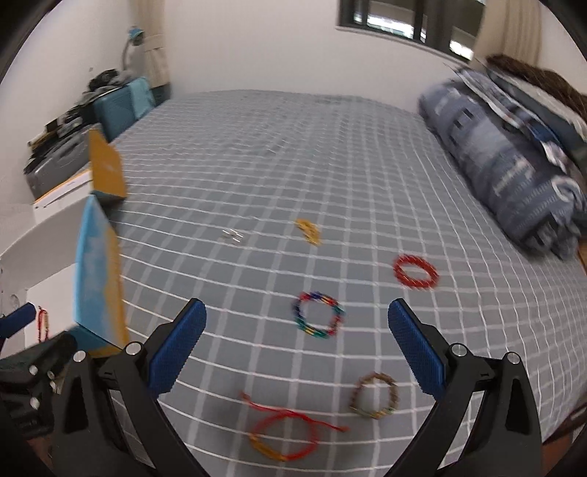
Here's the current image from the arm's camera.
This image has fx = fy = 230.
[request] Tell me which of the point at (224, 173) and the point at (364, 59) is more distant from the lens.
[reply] the point at (364, 59)
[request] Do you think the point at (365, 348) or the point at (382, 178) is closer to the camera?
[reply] the point at (365, 348)
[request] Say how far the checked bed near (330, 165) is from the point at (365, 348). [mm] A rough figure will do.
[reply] 465 mm
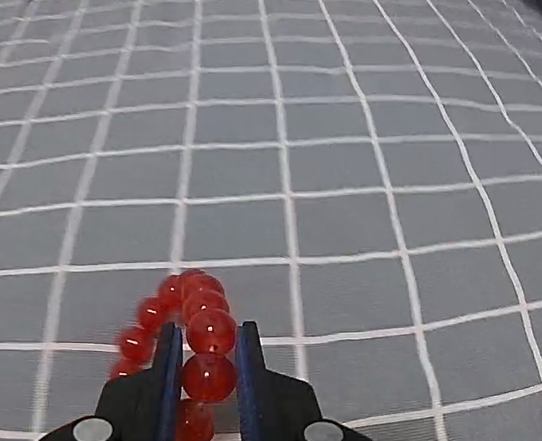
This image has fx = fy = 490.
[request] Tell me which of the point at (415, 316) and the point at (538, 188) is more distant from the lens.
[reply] the point at (538, 188)
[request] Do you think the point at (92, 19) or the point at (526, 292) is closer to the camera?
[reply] the point at (526, 292)
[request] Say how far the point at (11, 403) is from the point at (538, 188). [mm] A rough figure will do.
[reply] 267 mm
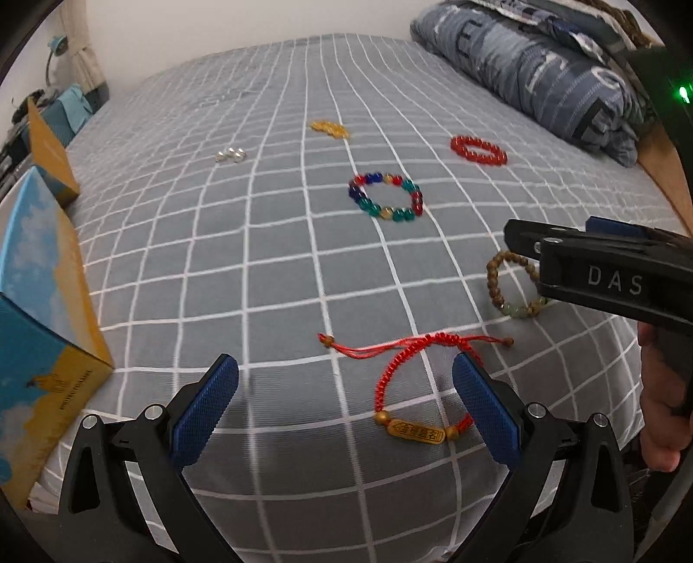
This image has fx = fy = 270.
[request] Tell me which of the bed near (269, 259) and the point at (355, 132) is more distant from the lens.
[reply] the point at (355, 132)
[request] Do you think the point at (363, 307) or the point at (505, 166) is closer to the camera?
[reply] the point at (363, 307)
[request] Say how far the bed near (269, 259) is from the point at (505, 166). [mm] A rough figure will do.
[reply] 298 mm
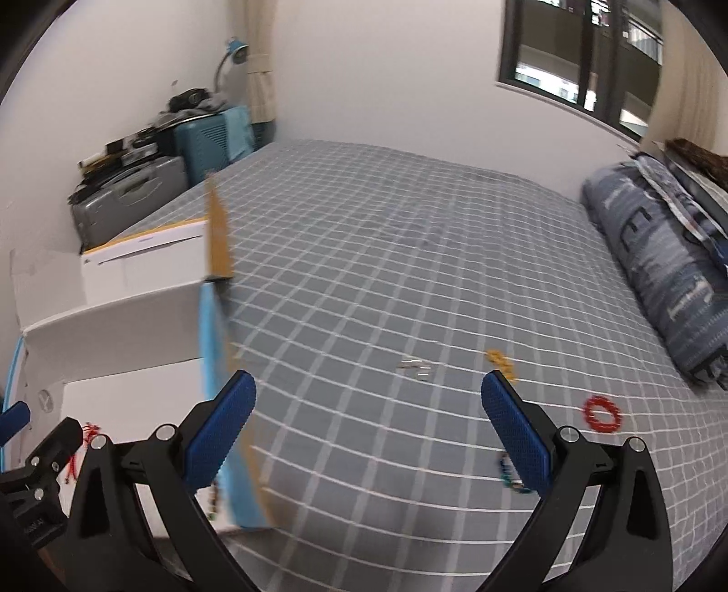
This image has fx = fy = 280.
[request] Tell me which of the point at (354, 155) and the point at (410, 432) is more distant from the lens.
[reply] the point at (354, 155)
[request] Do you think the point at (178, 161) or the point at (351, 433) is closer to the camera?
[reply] the point at (351, 433)
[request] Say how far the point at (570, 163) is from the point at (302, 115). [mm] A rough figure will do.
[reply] 1174 mm
